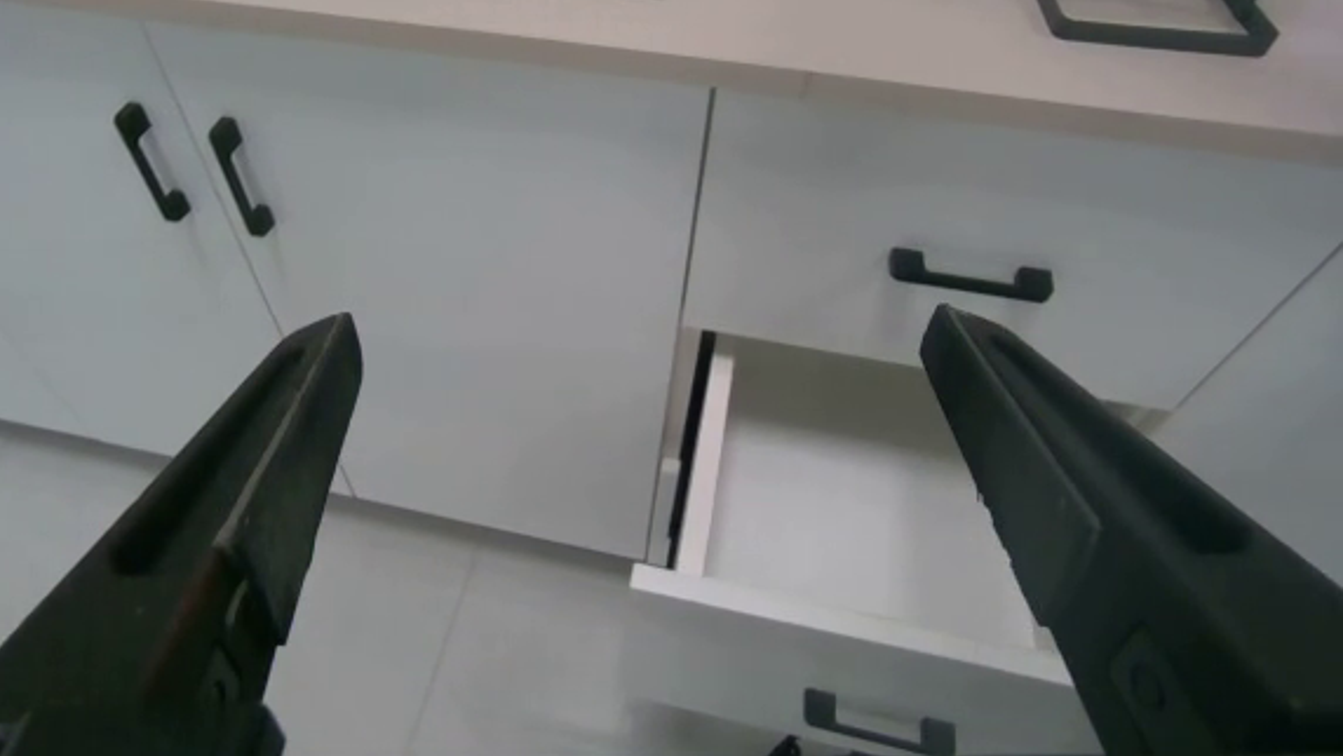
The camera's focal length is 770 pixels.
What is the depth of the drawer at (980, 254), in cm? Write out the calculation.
Physical span: about 36.9 cm
Edges: (699, 219), (1286, 293)
Apparent span = sqrt((1286 - 699)^2 + (293 - 219)^2) = 592 px
Distance from the camera = focal length * physical span / apparent span = 770 * 36.9 / 592 = 48.0 cm
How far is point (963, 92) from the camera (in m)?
0.41
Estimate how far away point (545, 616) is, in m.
1.03
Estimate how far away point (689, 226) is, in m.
0.54
